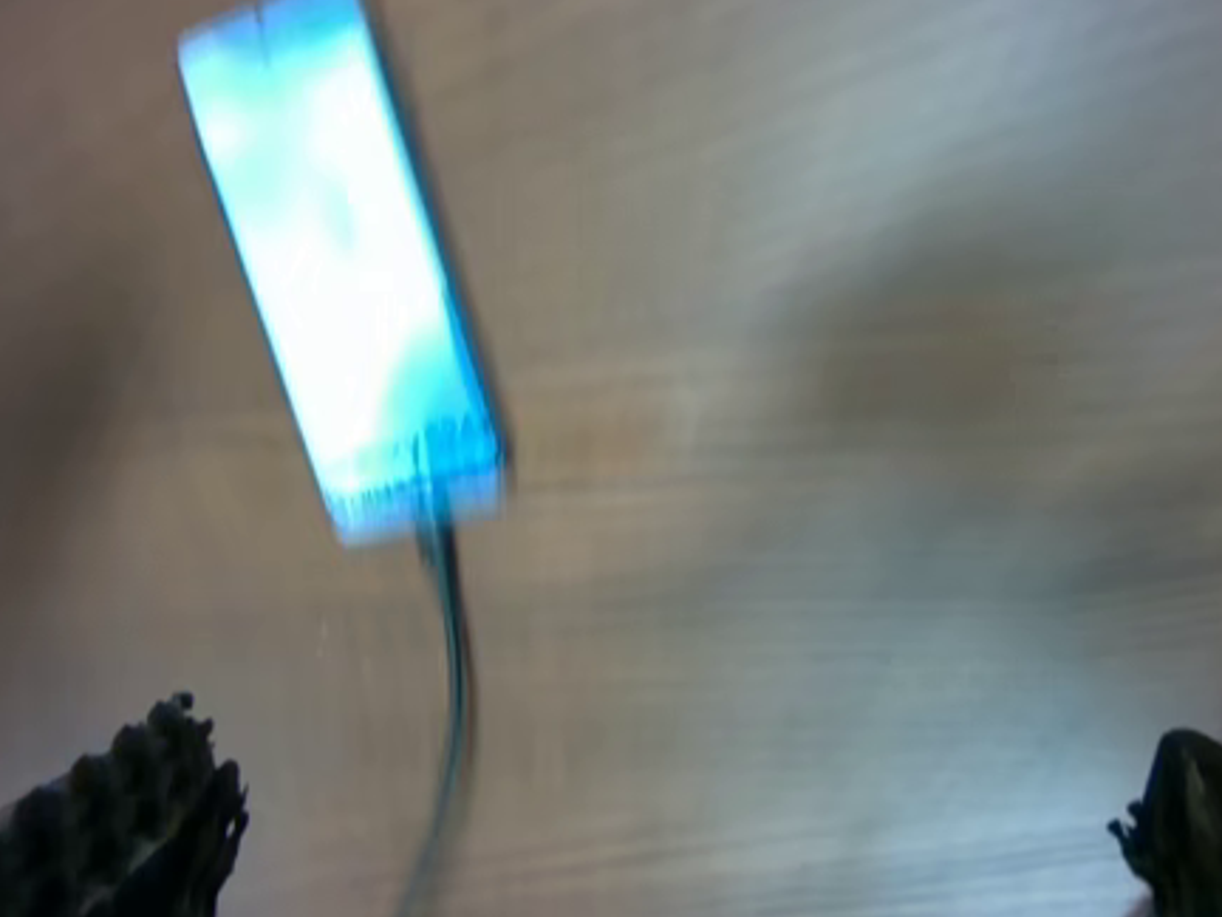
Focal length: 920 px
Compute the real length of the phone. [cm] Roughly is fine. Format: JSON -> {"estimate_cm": 19}
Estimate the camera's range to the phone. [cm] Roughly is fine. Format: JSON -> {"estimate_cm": 30}
